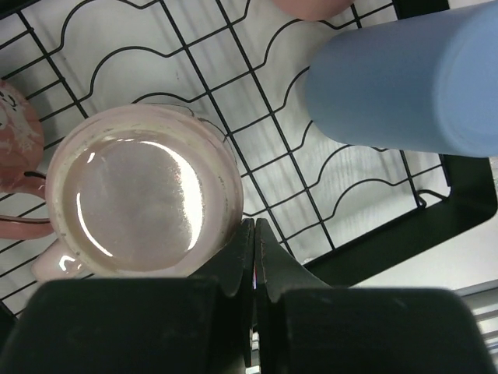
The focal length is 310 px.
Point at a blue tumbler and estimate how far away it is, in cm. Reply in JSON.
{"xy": [410, 83], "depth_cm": 13.0}
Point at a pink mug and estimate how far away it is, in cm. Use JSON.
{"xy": [21, 132], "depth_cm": 20.2}
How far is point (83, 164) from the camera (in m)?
0.122
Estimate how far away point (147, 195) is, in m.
0.128
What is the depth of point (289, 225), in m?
0.274
